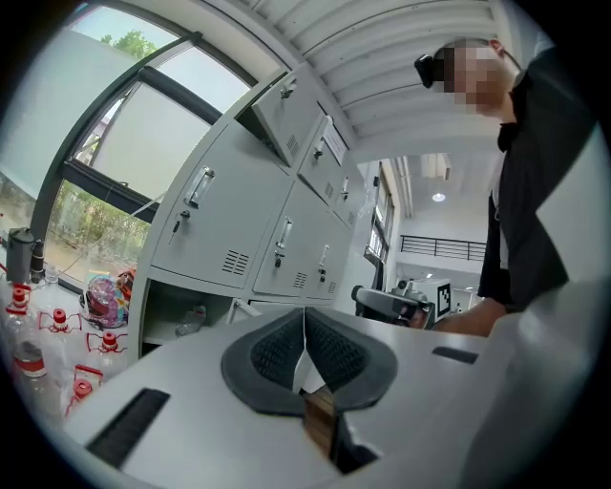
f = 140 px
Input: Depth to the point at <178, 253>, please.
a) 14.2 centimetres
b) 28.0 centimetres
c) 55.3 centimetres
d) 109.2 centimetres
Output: b
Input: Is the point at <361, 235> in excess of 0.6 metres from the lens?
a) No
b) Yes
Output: b
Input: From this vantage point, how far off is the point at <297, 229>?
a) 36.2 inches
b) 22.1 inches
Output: b
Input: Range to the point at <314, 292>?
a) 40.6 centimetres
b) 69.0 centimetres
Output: b
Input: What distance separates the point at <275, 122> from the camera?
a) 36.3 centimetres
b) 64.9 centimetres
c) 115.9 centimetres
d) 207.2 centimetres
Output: a
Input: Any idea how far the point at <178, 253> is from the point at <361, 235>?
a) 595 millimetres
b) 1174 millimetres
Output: b
